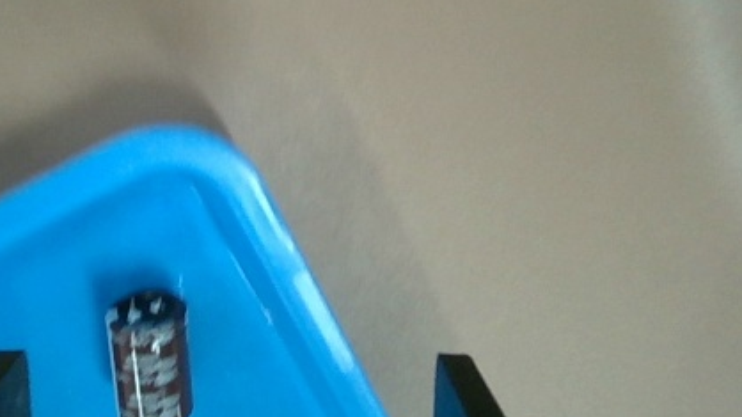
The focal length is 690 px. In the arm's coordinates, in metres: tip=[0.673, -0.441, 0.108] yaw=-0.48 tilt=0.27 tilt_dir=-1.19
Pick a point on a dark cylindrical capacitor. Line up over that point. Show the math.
Dark cylindrical capacitor: at (146, 320)
Spot straight below the gripper: (192, 225)
Error right in the image ≈ -0.021 m
Error up in the image ≈ -0.028 m
Image right, in the arm's axes = (cos(yaw), sin(yaw)) = (cos(-0.48), sin(-0.48)) = (0.887, -0.462)
Image up, in the arm's axes = (-sin(yaw), cos(yaw)) = (0.462, 0.887)
Move = error right × image right + error up × image up = -0.021 × (0.887, -0.462) + (-0.028) × (0.462, 0.887) = (-0.032, -0.015) m
Goal = tip + move = (0.673, -0.441) + (-0.032, -0.015) = (0.641, -0.456) m
Distance to move = √((-0.032)² + (-0.015)²) = 0.035 m
Already lined up (within 0.02 m)? 0.035 ≥ 0.02, so no
